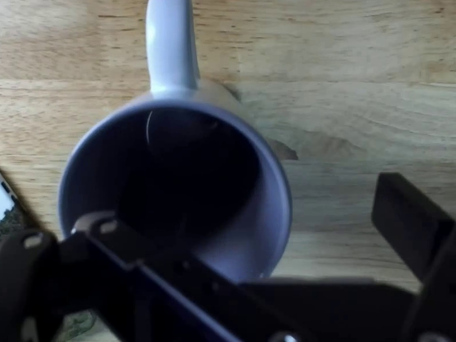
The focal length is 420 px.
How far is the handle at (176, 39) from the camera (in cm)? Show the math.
Real size ≈ 1.9 cm
Endpoints: (146, 43), (194, 38)
Apparent size = √((194 - 146)² + (43 - 38)²) = 48 px
Distance from the camera = focal length × real size / apparent size = 420 × 1.9 / 48 = 16.6 cm
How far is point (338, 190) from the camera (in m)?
0.278
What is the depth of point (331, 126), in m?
0.267
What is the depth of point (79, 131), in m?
0.280
